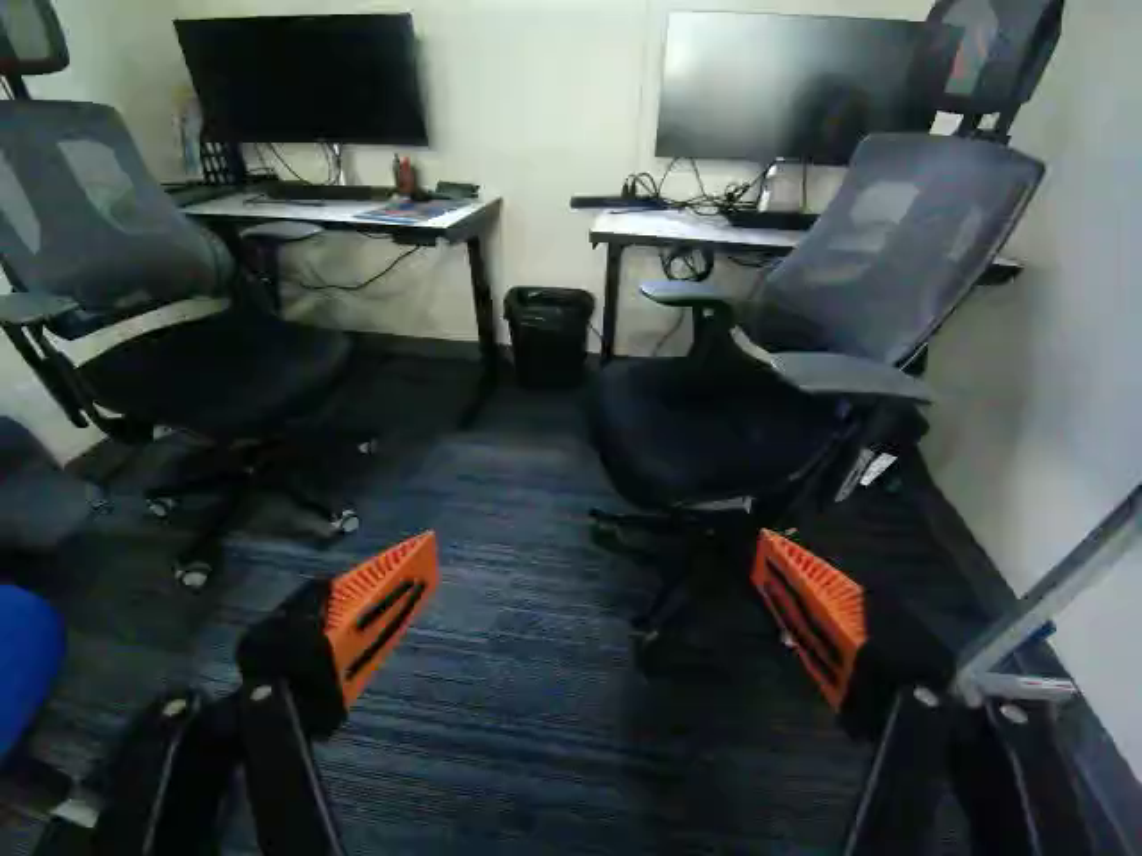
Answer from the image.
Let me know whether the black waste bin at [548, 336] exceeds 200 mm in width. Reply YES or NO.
YES
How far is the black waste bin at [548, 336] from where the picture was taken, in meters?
1.838
